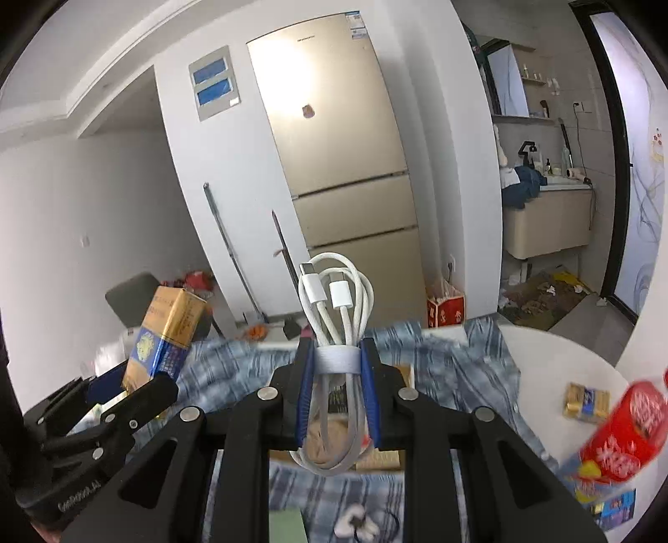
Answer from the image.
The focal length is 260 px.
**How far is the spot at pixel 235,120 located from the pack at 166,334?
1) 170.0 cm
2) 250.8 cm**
1

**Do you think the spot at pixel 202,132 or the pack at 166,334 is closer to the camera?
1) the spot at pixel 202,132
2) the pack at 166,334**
2

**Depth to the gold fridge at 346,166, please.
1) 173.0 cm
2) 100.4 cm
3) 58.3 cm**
2

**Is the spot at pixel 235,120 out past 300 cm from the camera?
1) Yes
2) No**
2

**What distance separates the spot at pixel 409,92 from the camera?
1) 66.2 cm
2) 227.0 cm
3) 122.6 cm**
3

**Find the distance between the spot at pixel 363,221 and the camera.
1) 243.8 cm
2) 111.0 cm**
2

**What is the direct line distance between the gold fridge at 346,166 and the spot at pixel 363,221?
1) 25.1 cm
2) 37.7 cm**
1

